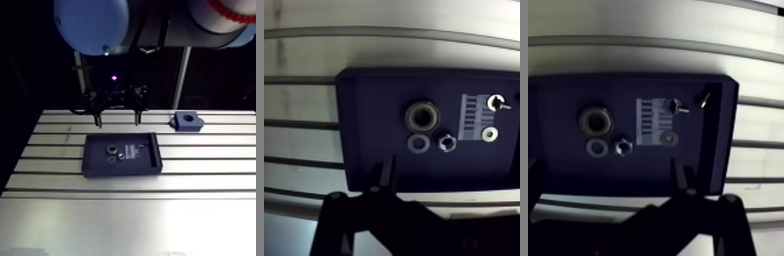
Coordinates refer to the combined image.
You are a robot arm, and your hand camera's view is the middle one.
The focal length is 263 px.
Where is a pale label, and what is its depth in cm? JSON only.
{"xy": [471, 115], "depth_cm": 26.1}
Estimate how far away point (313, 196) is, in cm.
31.5
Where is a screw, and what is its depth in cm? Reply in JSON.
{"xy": [496, 102], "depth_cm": 25.2}
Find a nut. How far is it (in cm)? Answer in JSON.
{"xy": [447, 143], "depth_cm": 26.7}
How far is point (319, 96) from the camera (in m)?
0.256
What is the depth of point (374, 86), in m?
0.248
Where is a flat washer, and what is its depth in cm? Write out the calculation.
Position in the image: (417, 144)
Edges: (407, 144), (429, 144)
Size in the image = 429 - 407 = 22 px
True size ≈ 2.3 cm
Distance from the camera = focal length × true size / size in the image = 263 × 2.3 / 22 = 27.5 cm
